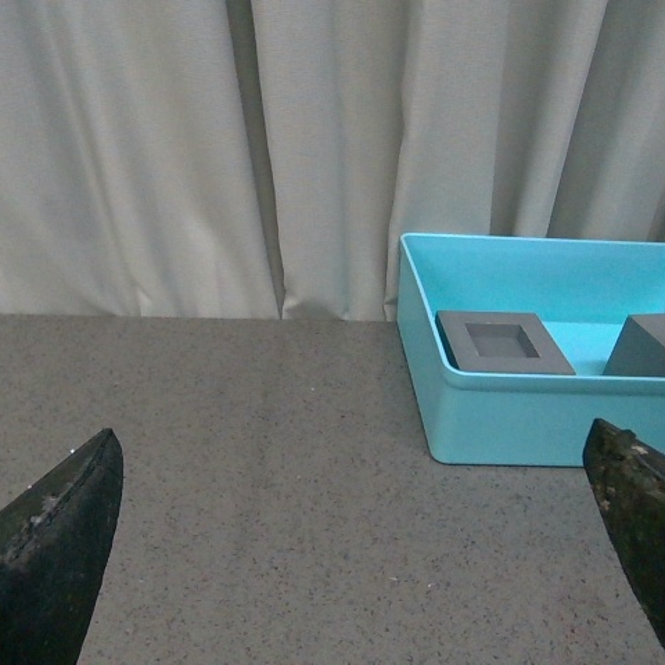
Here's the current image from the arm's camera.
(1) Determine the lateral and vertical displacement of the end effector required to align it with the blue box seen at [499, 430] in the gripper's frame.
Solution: Right by 5.8 inches and down by 8.0 inches.
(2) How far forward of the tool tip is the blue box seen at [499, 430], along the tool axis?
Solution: 9.9 inches.
